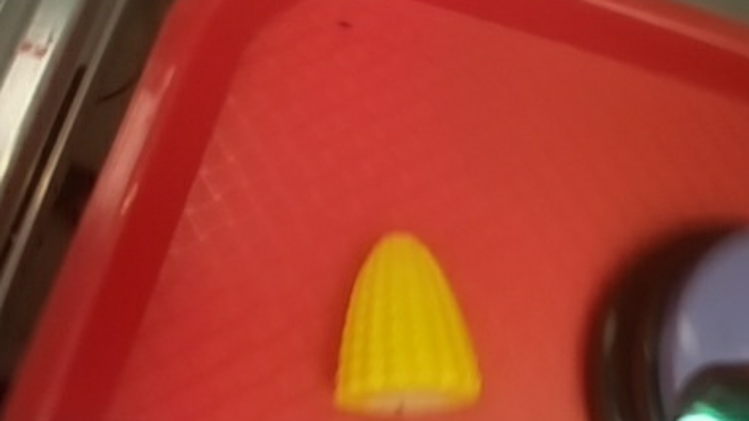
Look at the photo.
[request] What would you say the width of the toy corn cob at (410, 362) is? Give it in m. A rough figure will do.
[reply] 0.03 m.
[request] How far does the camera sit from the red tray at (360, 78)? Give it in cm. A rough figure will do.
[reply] 18 cm.
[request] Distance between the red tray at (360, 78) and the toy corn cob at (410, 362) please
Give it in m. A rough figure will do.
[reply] 0.09 m.
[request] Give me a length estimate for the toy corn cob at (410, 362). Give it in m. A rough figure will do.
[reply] 0.04 m.
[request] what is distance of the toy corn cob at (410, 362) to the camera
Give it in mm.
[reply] 136 mm.
